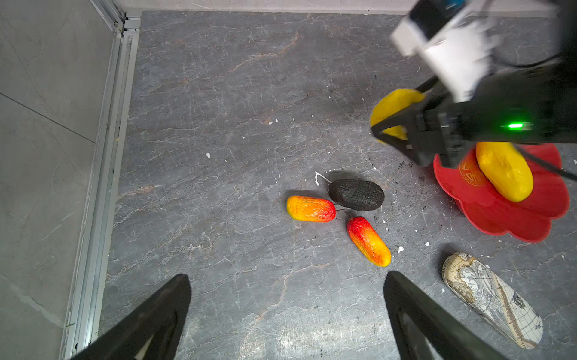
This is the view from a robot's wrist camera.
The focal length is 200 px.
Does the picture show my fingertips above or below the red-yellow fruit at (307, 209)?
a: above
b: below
b
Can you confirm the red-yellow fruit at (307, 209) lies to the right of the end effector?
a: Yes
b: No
a
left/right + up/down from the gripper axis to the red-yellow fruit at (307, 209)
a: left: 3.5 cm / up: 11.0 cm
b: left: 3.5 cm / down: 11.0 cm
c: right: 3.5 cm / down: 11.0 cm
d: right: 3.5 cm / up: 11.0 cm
c
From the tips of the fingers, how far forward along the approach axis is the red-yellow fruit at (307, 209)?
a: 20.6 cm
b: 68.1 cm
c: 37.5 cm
a
